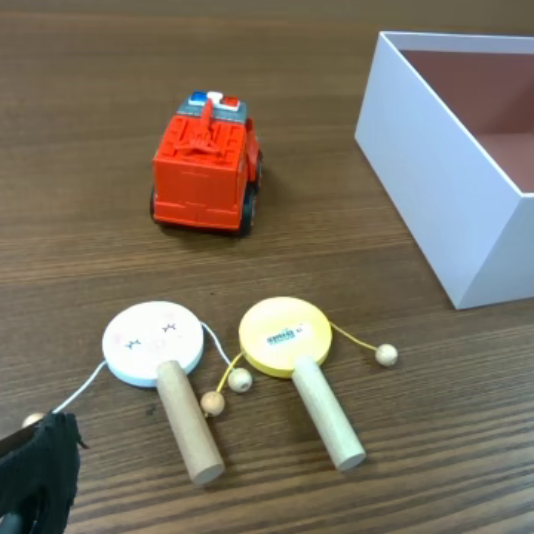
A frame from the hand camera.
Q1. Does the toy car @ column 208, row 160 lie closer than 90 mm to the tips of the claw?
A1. no

